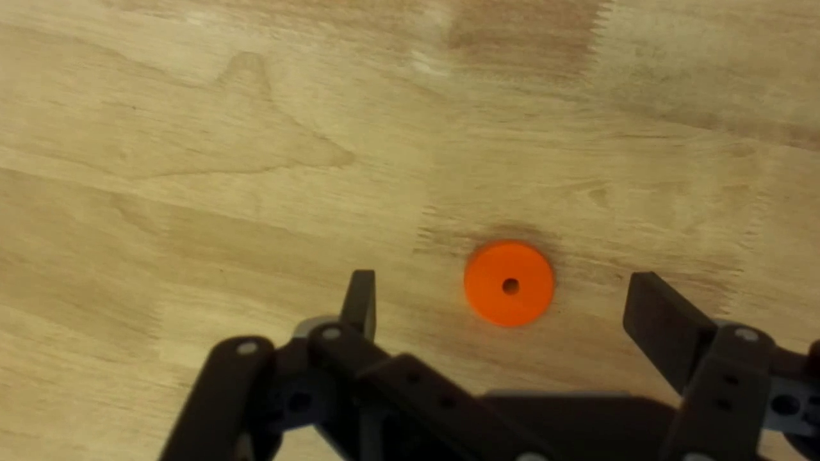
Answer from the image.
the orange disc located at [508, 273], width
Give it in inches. ~1.5 in.
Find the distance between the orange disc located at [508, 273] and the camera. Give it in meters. ~0.195 m.
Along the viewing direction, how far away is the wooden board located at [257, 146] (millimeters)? ~204 mm.
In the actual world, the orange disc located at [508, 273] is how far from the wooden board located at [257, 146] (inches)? ~4.7 in.
